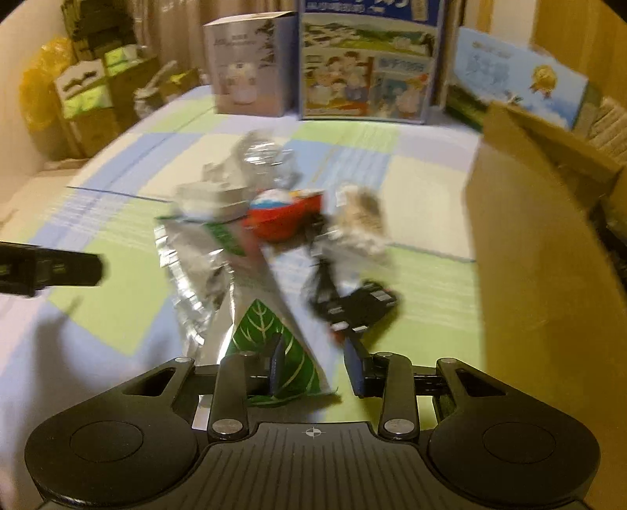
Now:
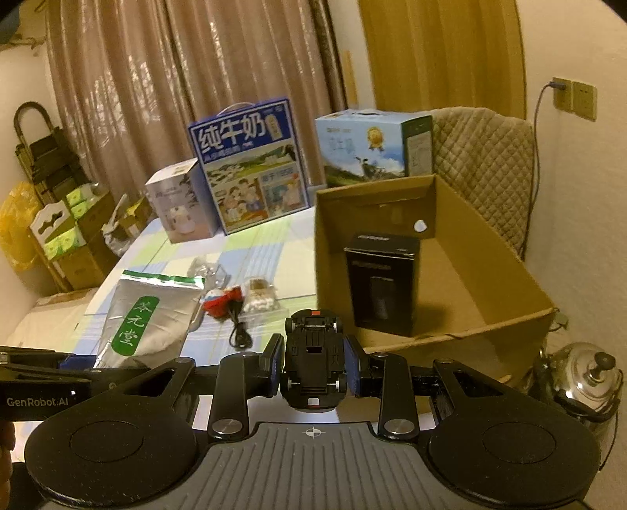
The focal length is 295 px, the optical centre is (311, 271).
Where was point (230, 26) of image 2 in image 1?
out of view
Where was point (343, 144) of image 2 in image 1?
[491, 68]
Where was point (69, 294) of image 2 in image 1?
[81, 160]
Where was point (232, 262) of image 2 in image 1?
[308, 157]
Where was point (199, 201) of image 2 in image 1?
[276, 61]
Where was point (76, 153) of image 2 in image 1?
[131, 16]
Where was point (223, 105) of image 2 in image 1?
out of view
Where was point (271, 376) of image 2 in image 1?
on the gripper
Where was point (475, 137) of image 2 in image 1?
[616, 141]
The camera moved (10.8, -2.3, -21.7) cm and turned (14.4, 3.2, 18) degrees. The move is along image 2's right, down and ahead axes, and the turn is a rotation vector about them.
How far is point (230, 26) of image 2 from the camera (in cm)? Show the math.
Match in image 1: out of view, so can't triangulate
Estimated depth ≈ 114.1 cm
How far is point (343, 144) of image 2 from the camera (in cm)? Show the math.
Match in image 1: (491, 68)
Lens distortion: too large to triangulate
Estimated depth ≈ 67.3 cm
